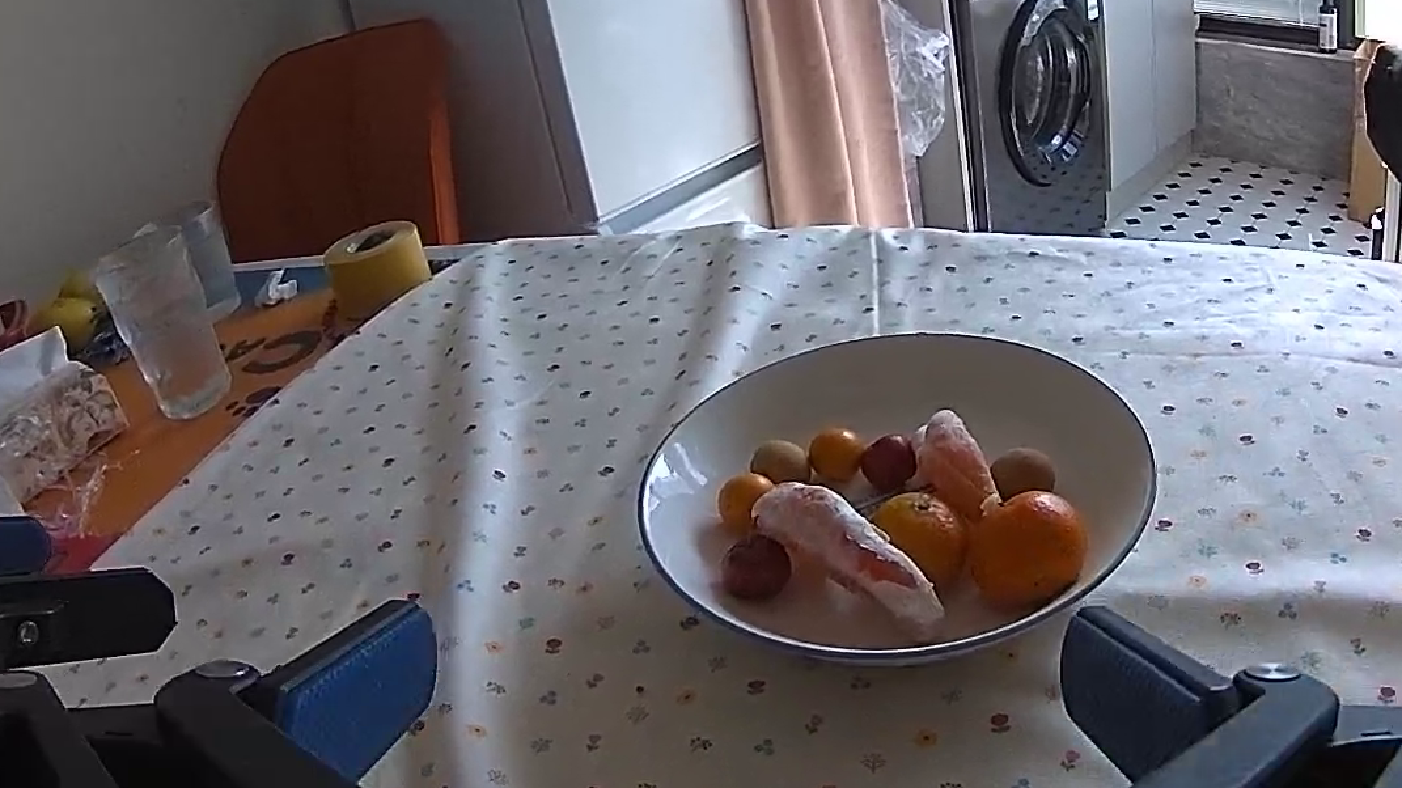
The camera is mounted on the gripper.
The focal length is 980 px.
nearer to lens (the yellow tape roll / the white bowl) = The white bowl.
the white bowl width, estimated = 205 millimetres.
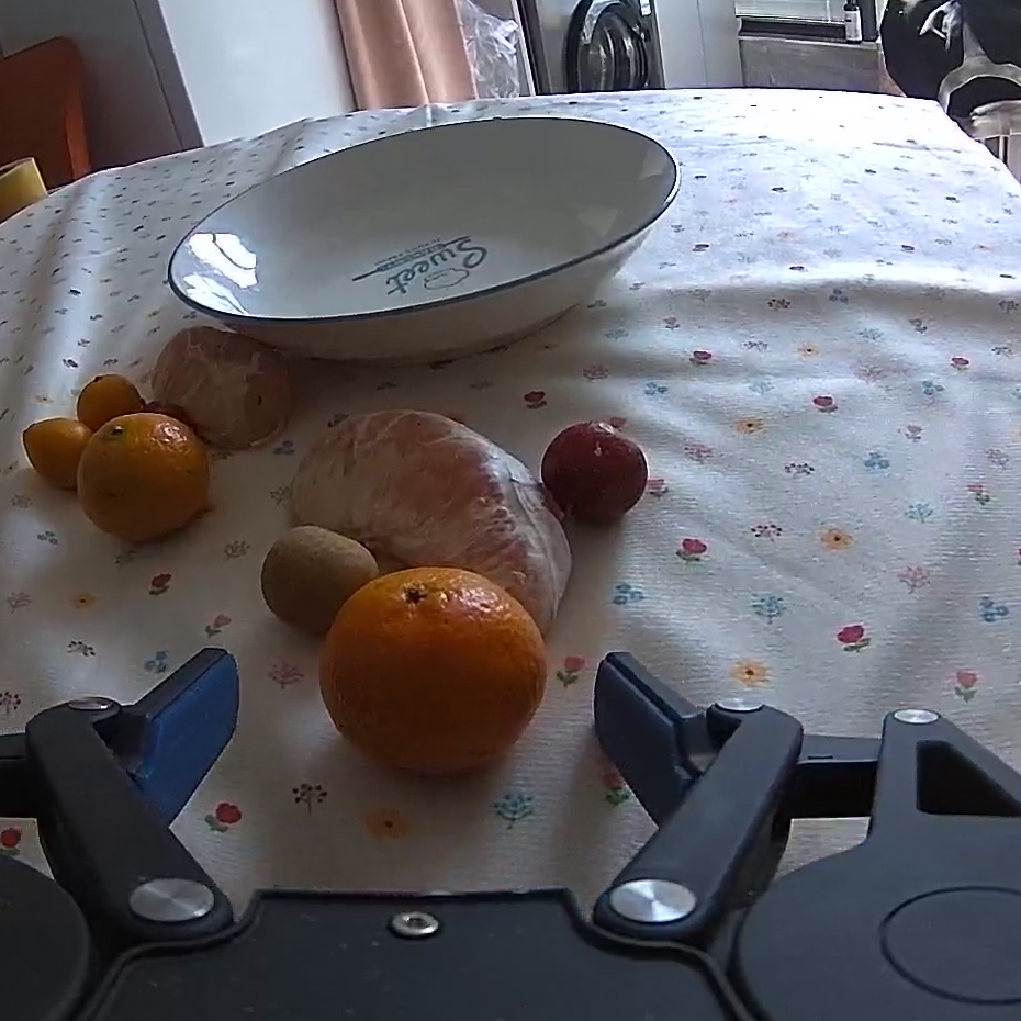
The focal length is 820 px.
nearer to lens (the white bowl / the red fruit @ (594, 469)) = The red fruit.
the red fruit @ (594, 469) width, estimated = 26 millimetres.
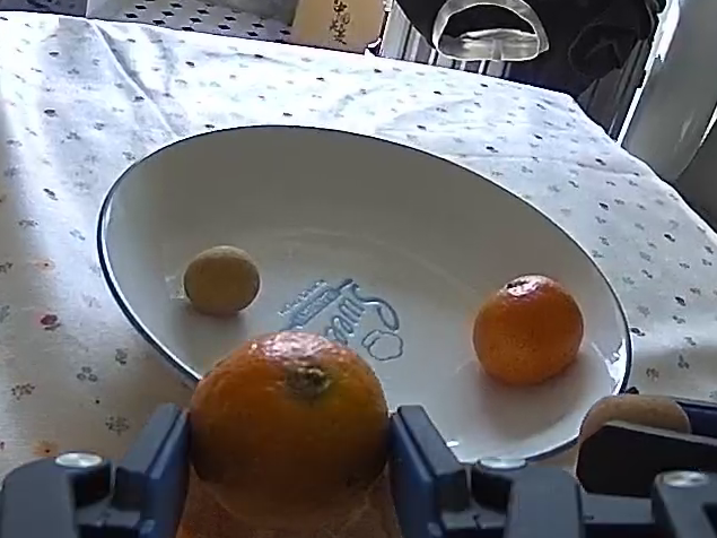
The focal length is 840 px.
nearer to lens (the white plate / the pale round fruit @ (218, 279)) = The pale round fruit.
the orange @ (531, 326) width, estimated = 44 millimetres.
